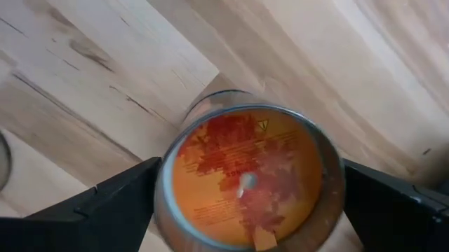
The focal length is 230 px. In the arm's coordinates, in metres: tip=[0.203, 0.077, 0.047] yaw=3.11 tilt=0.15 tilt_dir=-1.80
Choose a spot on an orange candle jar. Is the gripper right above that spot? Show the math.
Orange candle jar: pixel (245, 174)
Going straight down, the gripper lands at: (251, 164)
Offset right in the picture ≈ -0.004 m
Offset up in the picture ≈ -0.001 m
Picture right, in the arm's axes = (cos(yaw), sin(yaw)) = (cos(3.11), sin(3.11)) = (-1.000, 0.032)
Picture up, in the arm's axes = (-sin(yaw), cos(yaw)) = (-0.032, -1.000)
Move = offset right × picture right + offset up × picture up = -0.004 × (-1.000, 0.032) + (-0.001) × (-0.032, -1.000) = (0.004, 0.001) m
New position = tip + move = (0.203, 0.077) + (0.004, 0.001) = (0.207, 0.078) m
Length of the move = √(0.004² + 0.001²) = 0.004 m
Lined up (within 0.02 m)? 0.004 < 0.02, so yes
